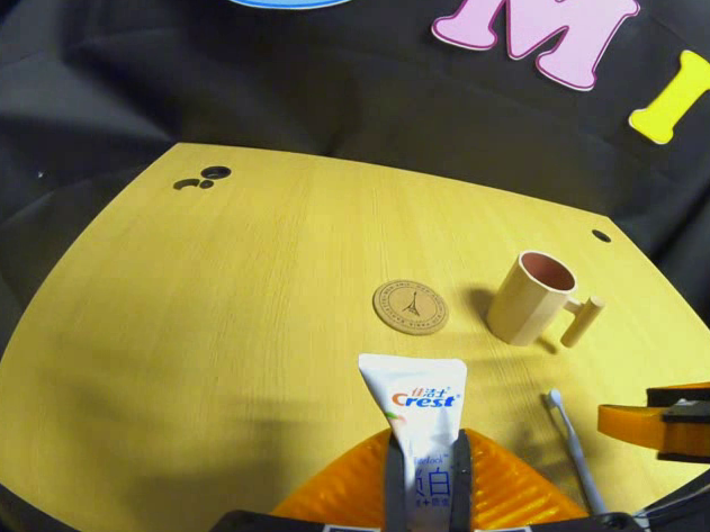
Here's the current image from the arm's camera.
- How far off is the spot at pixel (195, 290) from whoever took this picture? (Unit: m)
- The spot at pixel (195, 290) sits about 0.379 m away.
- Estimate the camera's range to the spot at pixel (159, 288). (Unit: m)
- Maybe 0.368 m.
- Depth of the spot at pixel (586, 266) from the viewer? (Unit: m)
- 0.589 m from the camera.
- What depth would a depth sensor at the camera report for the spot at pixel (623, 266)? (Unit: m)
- Depth: 0.634 m.
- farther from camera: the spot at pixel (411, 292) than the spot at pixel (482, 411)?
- yes
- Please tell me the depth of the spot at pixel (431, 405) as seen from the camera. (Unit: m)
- 0.120 m or so.
